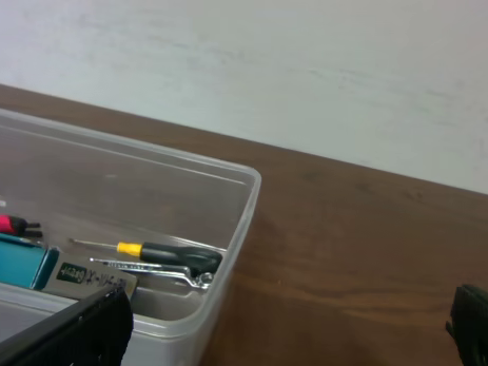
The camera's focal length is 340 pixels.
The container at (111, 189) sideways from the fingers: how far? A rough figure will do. Something like 18 centimeters left.
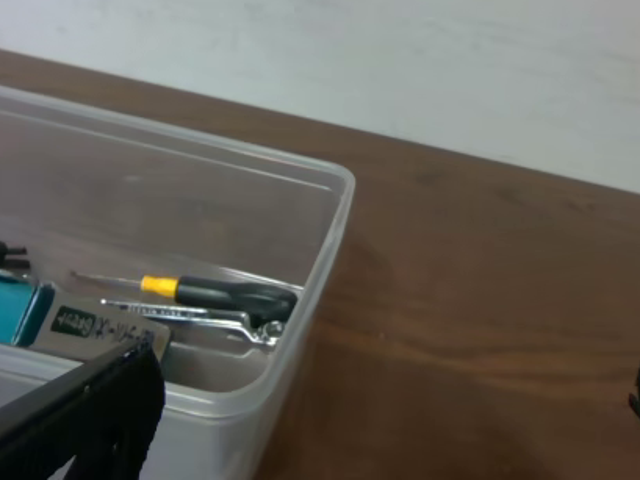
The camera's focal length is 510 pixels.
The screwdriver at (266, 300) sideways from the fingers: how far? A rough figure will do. Something like 8 centimeters left.
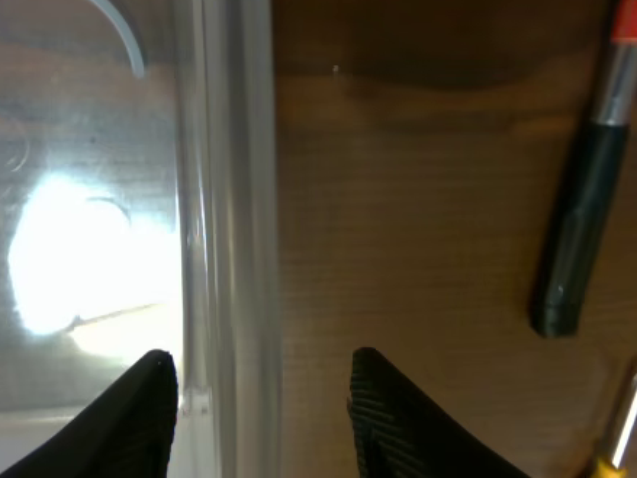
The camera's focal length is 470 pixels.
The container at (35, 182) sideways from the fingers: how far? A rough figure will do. Something like 7 centimeters left.
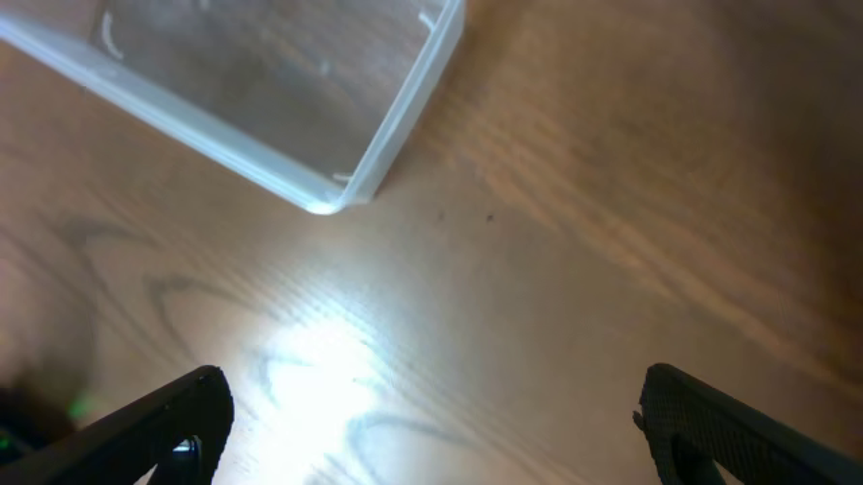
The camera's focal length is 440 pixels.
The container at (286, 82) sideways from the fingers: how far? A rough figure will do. Something like 12 centimeters left.
